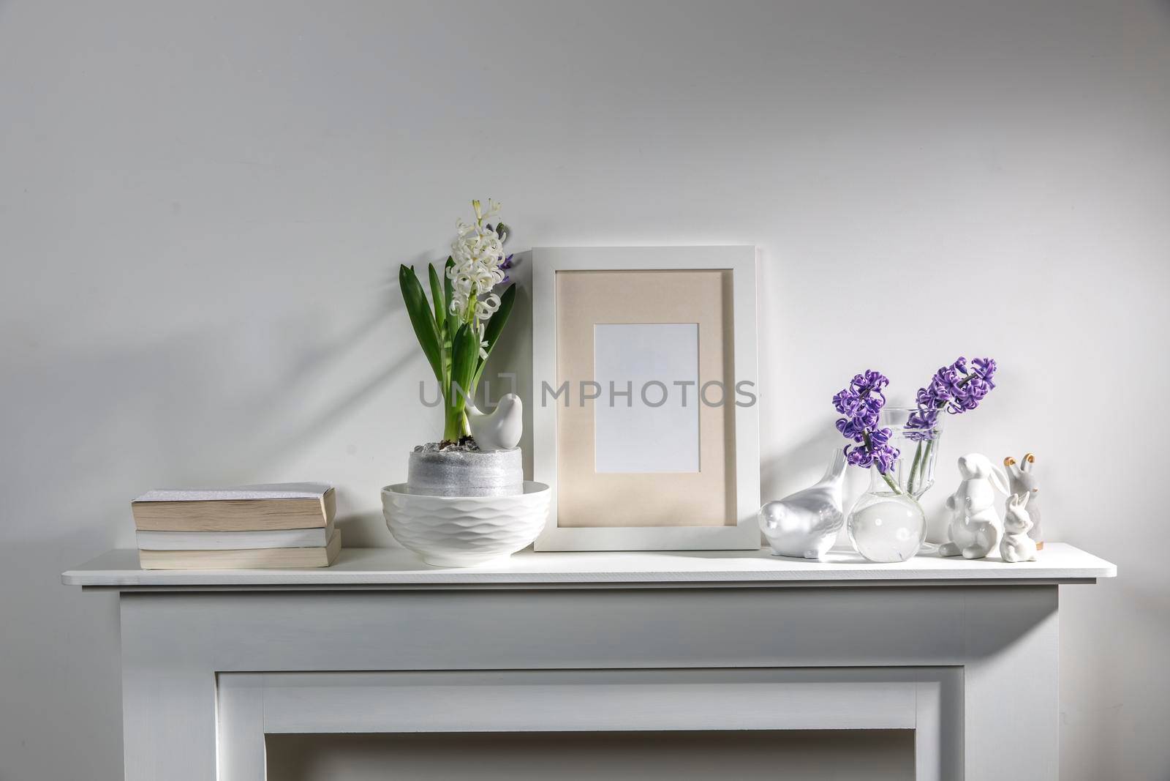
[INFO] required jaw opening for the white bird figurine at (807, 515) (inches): 3
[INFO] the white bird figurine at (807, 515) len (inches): 5
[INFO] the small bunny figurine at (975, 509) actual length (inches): 5
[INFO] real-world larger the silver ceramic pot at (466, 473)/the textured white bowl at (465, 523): textured white bowl
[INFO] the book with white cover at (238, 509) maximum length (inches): 9
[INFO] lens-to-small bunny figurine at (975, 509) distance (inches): 45
